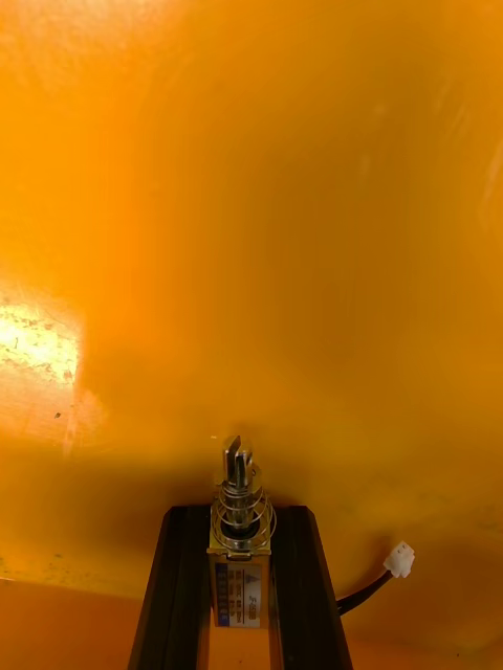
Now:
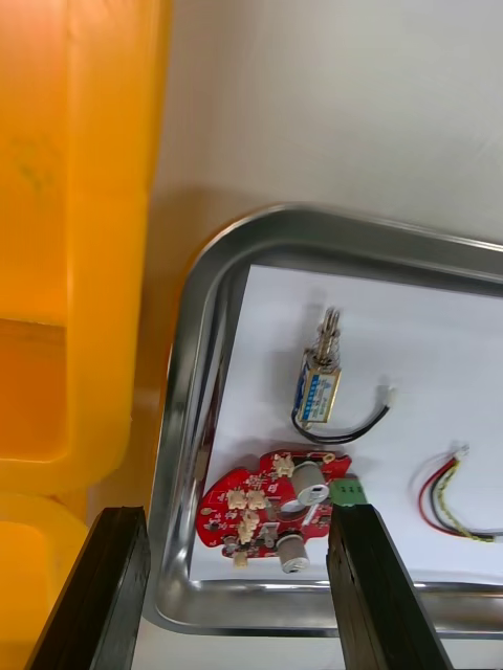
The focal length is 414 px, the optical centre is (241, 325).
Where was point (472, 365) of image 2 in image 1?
out of view
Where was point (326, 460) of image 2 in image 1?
out of view
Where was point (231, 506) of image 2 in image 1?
out of view
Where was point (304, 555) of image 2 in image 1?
out of view
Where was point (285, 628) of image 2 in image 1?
out of view
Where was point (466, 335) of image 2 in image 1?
out of view
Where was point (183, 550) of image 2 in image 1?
out of view
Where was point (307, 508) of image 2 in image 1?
out of view
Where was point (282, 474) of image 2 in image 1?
out of view
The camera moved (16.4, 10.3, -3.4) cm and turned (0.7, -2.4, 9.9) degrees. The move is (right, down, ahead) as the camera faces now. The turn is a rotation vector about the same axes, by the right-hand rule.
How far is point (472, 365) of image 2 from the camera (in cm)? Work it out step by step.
Same point in image 1: out of view, so can't triangulate
Estimated depth: about 19.8 cm
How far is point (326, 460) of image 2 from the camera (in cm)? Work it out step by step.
Same point in image 1: out of view, so can't triangulate
Estimated depth: about 21.2 cm
